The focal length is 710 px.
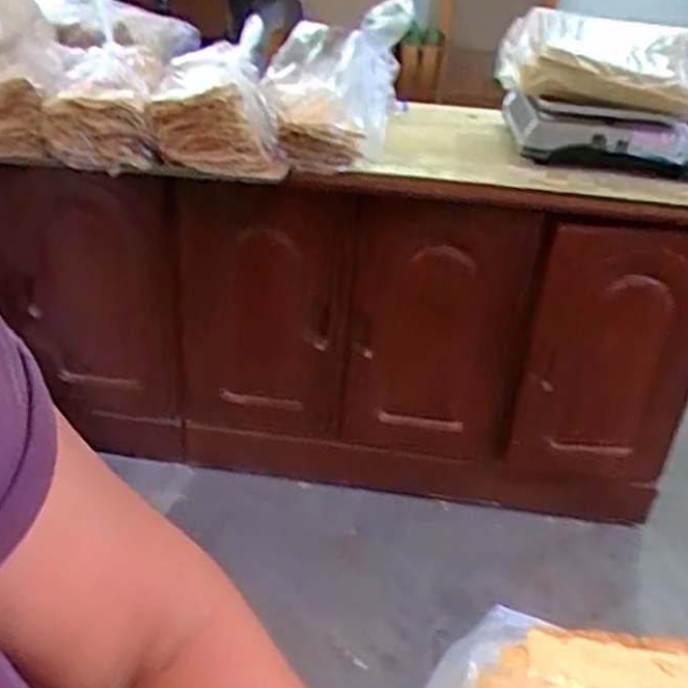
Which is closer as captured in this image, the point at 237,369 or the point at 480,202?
the point at 480,202

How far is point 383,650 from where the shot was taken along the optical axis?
113.9 cm

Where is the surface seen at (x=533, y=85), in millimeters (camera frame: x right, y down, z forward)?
(299, -407, 1129)

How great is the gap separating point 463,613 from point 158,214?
2.838ft

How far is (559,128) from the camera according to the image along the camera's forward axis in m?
1.16

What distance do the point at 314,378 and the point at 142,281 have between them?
0.37 metres

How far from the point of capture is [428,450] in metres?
1.45

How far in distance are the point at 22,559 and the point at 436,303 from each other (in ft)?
3.42

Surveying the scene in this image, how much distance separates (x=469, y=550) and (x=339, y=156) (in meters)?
0.78

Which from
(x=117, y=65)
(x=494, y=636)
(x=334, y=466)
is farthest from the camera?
(x=334, y=466)

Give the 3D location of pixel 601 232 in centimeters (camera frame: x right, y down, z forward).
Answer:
(41.5, -17.9, 115.2)

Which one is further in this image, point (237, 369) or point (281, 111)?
point (237, 369)

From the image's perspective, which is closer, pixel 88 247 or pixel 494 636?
pixel 494 636

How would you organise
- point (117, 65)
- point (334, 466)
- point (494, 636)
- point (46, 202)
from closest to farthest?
point (494, 636) < point (117, 65) < point (46, 202) < point (334, 466)

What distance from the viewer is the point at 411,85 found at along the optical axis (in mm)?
2521

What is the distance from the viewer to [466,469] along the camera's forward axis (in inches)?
57.55

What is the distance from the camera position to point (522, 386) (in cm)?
135.0

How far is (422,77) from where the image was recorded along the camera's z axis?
2469 mm

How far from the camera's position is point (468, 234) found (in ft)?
3.85

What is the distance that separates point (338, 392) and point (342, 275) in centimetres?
26.4

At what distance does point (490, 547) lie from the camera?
4.368ft

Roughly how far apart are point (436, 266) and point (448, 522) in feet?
1.75

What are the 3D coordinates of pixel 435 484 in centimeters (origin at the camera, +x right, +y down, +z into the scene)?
(18.9, 29.1, 147.3)
